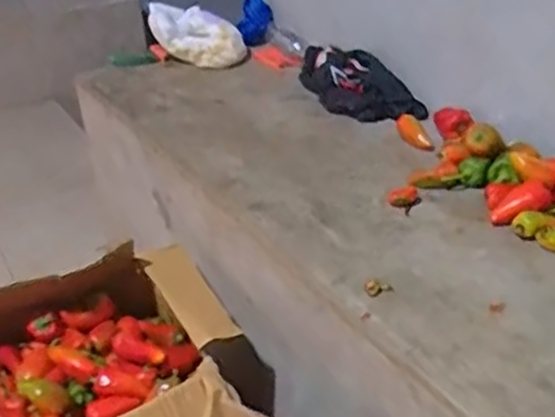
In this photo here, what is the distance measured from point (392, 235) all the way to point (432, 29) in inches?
16.25

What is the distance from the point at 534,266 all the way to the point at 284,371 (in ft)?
1.332

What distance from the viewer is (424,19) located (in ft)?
3.776

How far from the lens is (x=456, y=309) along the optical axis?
2.632 feet

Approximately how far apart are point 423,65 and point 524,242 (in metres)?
0.413

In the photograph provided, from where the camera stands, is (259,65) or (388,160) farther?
(259,65)

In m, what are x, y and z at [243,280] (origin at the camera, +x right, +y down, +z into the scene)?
(-0.053, 0.111, 1.048)

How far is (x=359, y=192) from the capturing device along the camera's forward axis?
1.012m

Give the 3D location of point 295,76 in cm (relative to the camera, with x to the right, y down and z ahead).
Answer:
(3.8, -27.7, 144.3)

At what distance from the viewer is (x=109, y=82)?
4.815 ft

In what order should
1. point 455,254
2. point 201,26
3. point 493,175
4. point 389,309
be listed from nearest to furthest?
1. point 389,309
2. point 455,254
3. point 493,175
4. point 201,26

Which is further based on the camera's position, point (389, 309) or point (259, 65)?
point (259, 65)

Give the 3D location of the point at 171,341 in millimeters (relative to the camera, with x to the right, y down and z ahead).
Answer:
(-166, 208, 1065)

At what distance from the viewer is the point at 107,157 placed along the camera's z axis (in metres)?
1.738

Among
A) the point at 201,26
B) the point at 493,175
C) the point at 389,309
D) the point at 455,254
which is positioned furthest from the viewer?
the point at 201,26

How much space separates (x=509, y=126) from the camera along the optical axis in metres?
1.107

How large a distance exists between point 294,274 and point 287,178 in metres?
0.210

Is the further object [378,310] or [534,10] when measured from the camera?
[534,10]

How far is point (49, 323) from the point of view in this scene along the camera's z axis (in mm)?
1054

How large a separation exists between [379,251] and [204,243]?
34.2 centimetres

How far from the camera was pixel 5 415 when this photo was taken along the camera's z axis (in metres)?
0.934

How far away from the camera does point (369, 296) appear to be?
2.700 ft

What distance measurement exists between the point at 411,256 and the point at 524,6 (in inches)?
17.16
